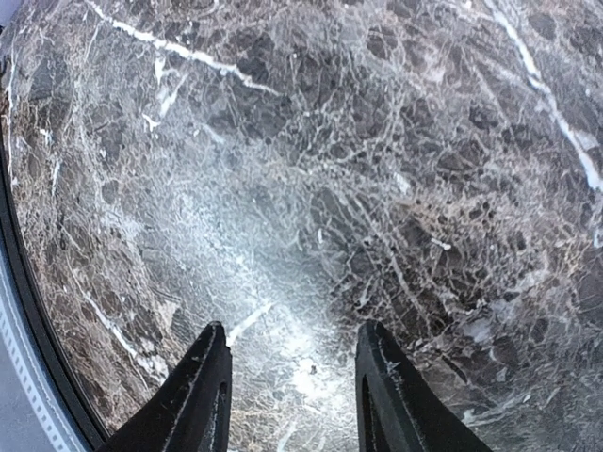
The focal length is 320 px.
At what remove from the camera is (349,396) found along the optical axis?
0.128 meters

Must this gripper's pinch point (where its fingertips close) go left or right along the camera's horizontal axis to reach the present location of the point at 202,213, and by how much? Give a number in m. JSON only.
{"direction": "left", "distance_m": 0.045}

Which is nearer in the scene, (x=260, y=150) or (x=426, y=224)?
(x=426, y=224)

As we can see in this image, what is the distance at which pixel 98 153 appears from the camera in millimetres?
186

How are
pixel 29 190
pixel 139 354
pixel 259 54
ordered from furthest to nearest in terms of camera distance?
pixel 29 190 → pixel 139 354 → pixel 259 54

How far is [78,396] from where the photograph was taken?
19.4 cm

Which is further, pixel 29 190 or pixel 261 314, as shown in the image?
pixel 29 190

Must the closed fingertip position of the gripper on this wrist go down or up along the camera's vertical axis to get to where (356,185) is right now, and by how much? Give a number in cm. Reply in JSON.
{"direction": "up", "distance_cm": 4.7}

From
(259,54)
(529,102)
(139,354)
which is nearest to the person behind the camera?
(529,102)

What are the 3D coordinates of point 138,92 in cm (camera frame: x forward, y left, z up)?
(17.6, 9.6, 8.4)

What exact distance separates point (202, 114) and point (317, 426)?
6.51 inches

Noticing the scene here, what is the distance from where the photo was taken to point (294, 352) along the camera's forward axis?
137 millimetres

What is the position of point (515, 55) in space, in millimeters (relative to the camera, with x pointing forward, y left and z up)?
(107, -100, 77)

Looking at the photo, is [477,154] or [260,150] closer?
[477,154]

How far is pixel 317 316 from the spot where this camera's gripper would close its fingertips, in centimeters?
5.5

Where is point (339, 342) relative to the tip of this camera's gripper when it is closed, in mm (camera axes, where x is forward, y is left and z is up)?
(50, -19, -19)

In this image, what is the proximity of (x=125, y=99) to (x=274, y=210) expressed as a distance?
0.131m

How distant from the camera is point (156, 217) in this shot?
0.541 ft

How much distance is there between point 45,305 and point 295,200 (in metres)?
0.228

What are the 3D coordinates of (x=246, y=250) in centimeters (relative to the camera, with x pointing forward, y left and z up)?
(14.6, 2.1, -1.1)

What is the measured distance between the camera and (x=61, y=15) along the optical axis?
0.234 metres

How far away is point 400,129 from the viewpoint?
125 millimetres

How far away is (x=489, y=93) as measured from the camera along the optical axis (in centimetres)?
11.2

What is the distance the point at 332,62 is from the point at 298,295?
10.6cm

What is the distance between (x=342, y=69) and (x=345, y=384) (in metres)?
0.141

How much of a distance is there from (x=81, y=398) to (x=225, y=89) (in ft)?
0.813

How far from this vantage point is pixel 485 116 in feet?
0.369
